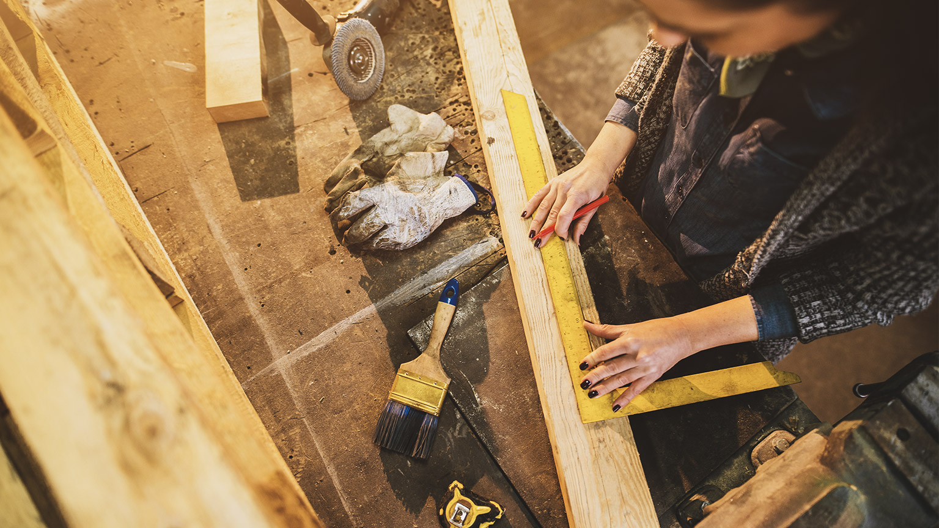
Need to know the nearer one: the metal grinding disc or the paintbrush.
The paintbrush.

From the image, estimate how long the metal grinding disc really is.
127 mm.

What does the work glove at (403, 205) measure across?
110 mm.

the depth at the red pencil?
678 mm.

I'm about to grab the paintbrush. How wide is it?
68 mm.

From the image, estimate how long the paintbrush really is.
243 mm.

